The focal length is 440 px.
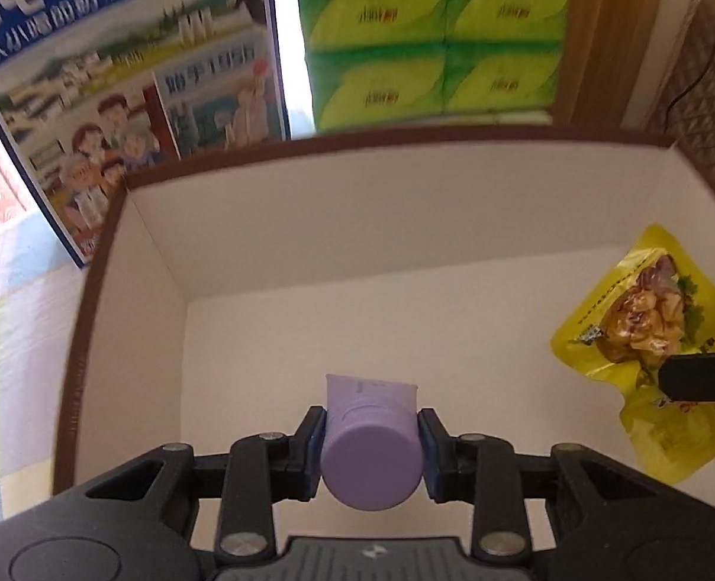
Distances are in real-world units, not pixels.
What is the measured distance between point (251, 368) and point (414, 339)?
0.339ft

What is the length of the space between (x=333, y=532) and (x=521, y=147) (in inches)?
9.23

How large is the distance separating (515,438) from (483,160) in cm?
16.1

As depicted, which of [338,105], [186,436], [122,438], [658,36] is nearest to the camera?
[122,438]

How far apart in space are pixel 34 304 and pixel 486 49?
47.5 centimetres

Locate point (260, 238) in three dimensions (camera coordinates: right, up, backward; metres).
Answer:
(-0.058, 0.031, -0.258)

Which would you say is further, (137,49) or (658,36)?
(658,36)

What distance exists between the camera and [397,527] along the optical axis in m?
0.206

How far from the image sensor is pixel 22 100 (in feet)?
0.674

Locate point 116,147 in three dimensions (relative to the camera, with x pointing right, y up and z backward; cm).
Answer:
(-18.0, 10.8, -28.3)

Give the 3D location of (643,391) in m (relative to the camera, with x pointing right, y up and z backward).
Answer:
(0.125, -0.043, -0.161)

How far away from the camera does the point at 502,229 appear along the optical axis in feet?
0.922

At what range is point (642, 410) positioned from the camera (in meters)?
0.161

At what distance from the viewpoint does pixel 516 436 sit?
235 mm

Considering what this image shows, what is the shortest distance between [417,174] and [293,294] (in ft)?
0.386

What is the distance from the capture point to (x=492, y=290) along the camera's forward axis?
295mm

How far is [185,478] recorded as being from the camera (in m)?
0.083

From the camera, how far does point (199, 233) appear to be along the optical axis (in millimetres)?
246

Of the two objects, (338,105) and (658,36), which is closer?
(338,105)

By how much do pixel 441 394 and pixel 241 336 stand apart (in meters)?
0.131

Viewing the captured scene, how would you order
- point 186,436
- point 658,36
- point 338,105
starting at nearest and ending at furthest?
point 186,436 < point 338,105 < point 658,36

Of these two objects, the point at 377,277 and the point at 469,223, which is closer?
the point at 469,223

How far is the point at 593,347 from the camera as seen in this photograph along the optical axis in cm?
18.0
